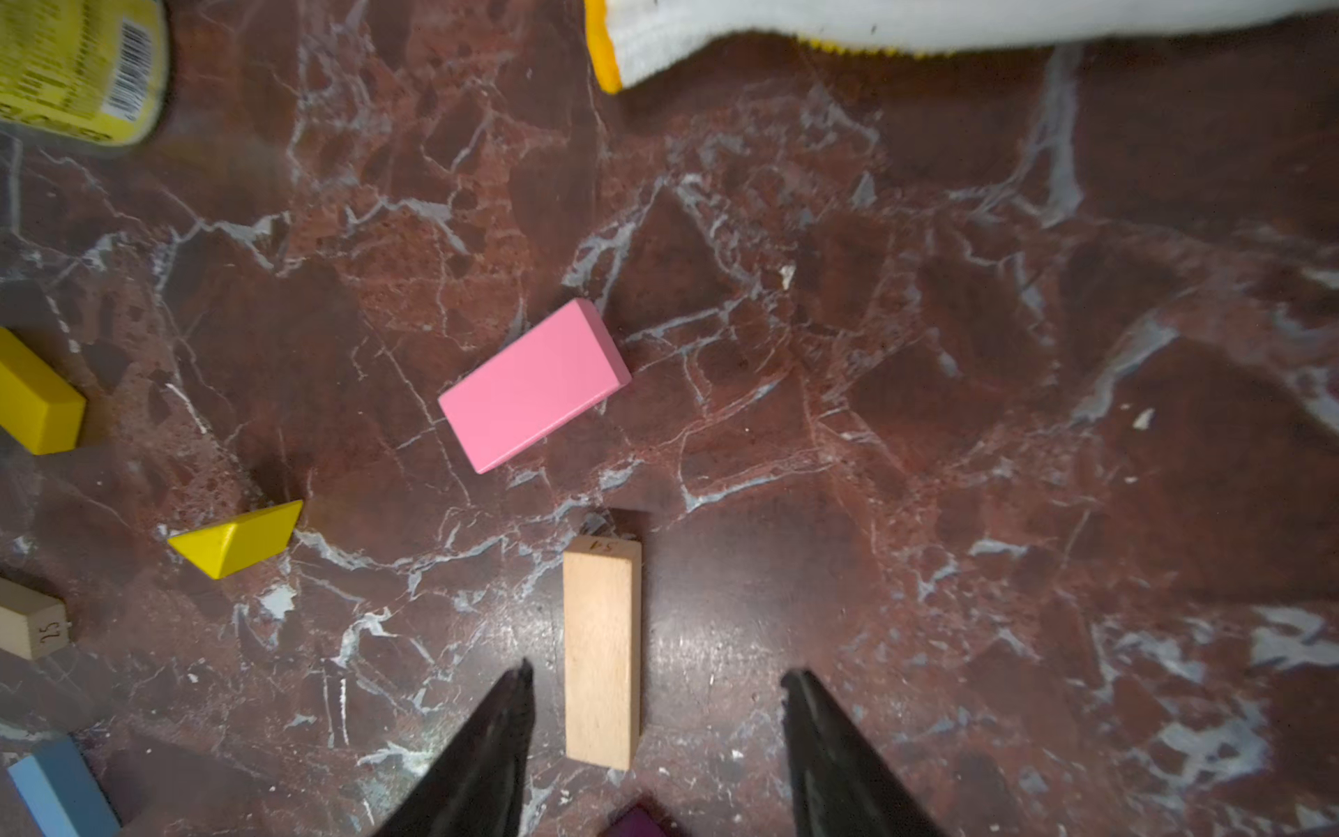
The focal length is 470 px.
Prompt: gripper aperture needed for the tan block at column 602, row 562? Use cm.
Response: It measures about 2.7 cm.

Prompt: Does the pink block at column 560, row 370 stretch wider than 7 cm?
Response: Nope

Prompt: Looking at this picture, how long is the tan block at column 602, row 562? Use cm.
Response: Best guess, 7.7 cm.

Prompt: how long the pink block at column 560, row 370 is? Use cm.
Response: Estimated 6.3 cm.

